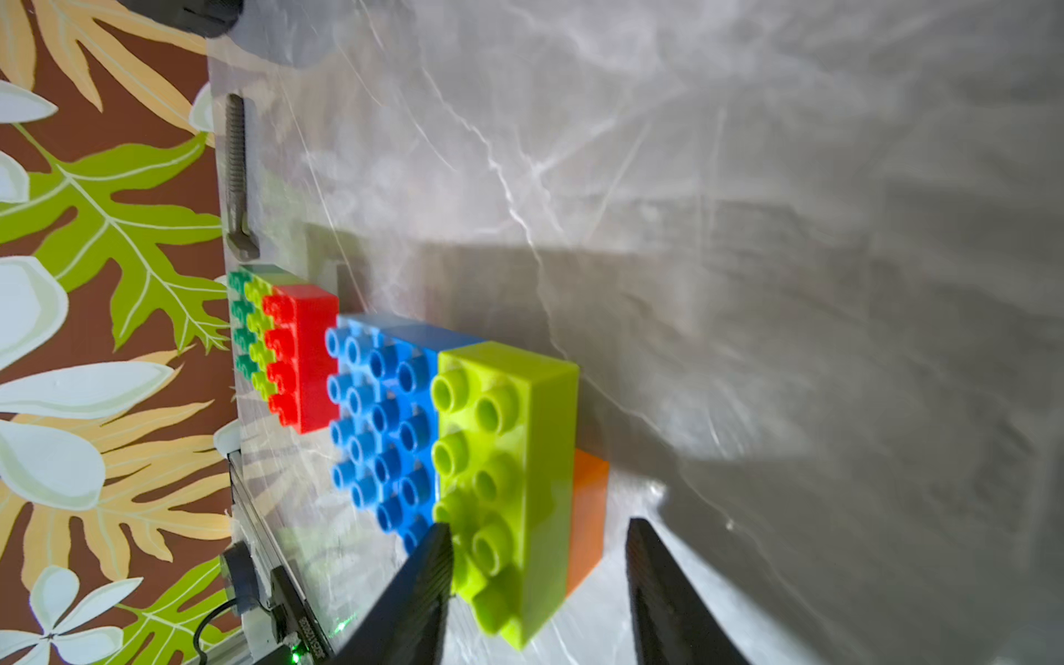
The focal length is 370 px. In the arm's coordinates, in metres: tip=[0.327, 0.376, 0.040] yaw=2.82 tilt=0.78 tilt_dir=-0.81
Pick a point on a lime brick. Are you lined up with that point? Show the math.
Lime brick: at (506, 461)
Where the gripper would land if lowered vertically: (531, 544)
Gap right in the image ≈ 0.001 m
Gap up in the image ≈ 0.025 m
Image right, in the arm's axes = (cos(yaw), sin(yaw)) = (cos(2.82), sin(2.82)) = (-0.949, 0.316)
Image up, in the arm's axes = (-sin(yaw), cos(yaw)) = (-0.316, -0.949)
Move = gap right · image right + gap up · image up = 0.001 · (-0.949, 0.316) + 0.025 · (-0.316, -0.949) = (-0.009, -0.023) m
Goal = tip + move = (0.327, 0.376) + (-0.009, -0.023) = (0.318, 0.353) m
Distance to move = √((-0.009)² + (-0.023)²) = 0.025 m
Lined up (within 0.02 m)? 0.025 ≥ 0.02, so no
